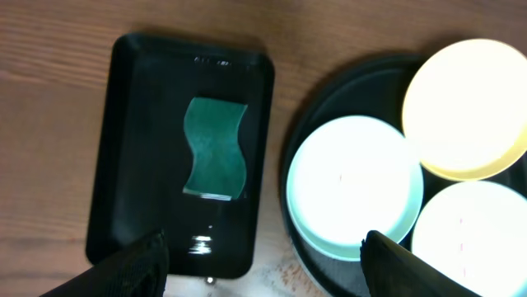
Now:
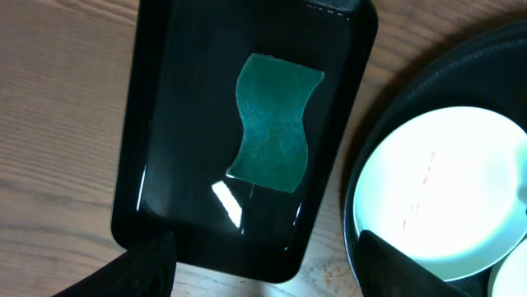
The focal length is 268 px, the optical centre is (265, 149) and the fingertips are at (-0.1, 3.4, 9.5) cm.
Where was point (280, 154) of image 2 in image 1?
[223, 169]
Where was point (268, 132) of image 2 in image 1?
[212, 153]
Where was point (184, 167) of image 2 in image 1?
[148, 192]
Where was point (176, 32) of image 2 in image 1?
[137, 90]
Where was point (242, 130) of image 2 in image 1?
[192, 155]
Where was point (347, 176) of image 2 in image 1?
[280, 181]
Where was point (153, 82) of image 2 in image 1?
[119, 128]
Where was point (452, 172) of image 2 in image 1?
[358, 165]
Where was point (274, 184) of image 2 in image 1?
[222, 192]
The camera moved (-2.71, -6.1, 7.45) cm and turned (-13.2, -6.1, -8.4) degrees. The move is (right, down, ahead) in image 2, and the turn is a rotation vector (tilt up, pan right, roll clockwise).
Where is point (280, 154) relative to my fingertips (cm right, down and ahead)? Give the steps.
Same point in image 1: (223, 169)
Lens distortion: small
Without the rotation = (223, 169) rotated by (13.2, 6.1, 8.4) degrees = (254, 103)
Parallax in y = 103 - 154 = -51 px
Pixels from centre = 103 - 149 = -46 px
Depth = (focal length × move down - pixels from centre × move ahead) / parallax = (268 × (-6.1) - (-46) × 7.45) / (-51) = (-1634.8 - (-342.7)) / (-51) = -1292.1 / (-51) = 25.3 cm
Right of the camera = (x - centre x) × depth / focal length = (280 - 265) × 25.3 / 268 = 1.4 cm
Down from the camera = (y - centre y) × depth / focal length = (154 - 149) × 25.3 / 268 = 0.5 cm
Offset = (right, down, depth) - fingertips = (1.4, 0.5, 25.3) - (-0.1, 3.4, 9.5) = (1.5, -2.9, 15.8) cm
Between the fingers? no
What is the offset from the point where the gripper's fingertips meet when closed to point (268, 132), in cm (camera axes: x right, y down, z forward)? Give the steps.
Same point in image 1: (212, 153)
Lens distortion: small
Without the rotation = (212, 153) rotated by (13.2, 6.1, 8.4) degrees = (245, 85)
Parallax in y = 85 - 132 = -47 px
Pixels from centre = 85 - 149 = -64 px
Depth = (focal length × move down - pixels from centre × move ahead) / parallax = (268 × (-6.1) - (-64) × 7.45) / (-47) = (-1634.8 - (-476.8)) / (-47) = -1158 / (-47) = 24.6 cm
Right of the camera = (x - centre x) × depth / focal length = (268 - 265) × 24.6 / 268 = 0.3 cm
Down from the camera = (y - centre y) × depth / focal length = (132 - 149) × 24.6 / 268 = -1.6 cm
Offset = (right, down, depth) - fingertips = (0.3, -1.6, 24.6) - (-0.1, 3.4, 9.5) = (0.4, -5.0, 15.1) cm
Between the fingers? no
